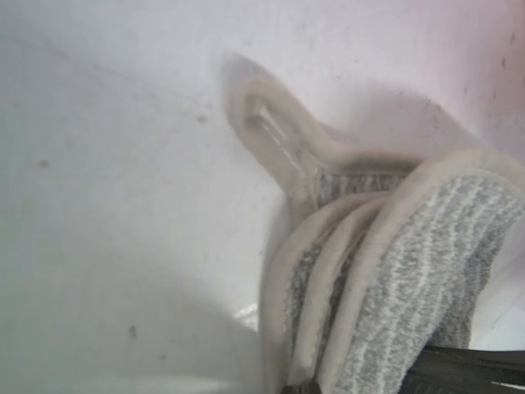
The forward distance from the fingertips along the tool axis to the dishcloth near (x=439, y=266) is 2.5 cm.
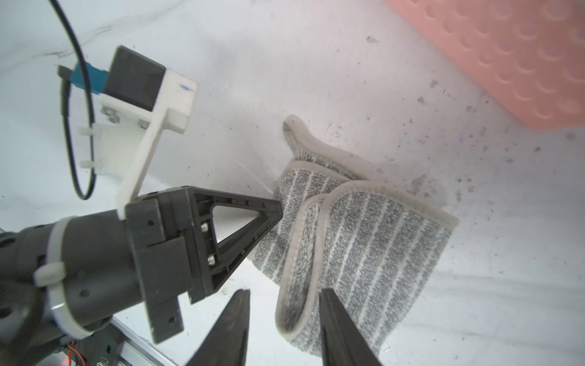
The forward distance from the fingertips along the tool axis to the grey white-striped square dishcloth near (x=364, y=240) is 5.9 cm.
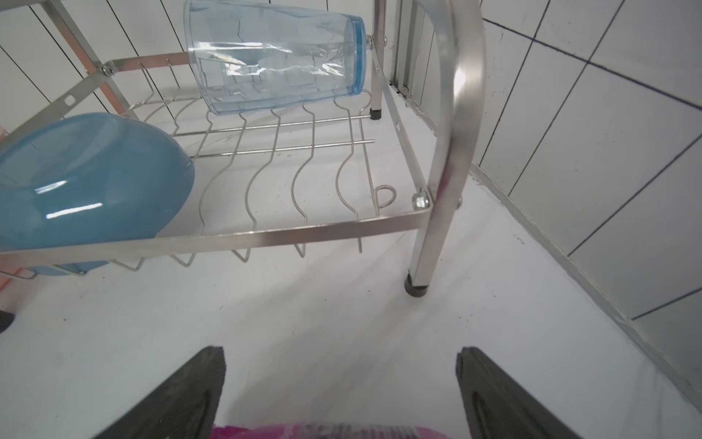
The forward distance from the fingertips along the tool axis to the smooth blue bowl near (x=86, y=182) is 6.7 cm.
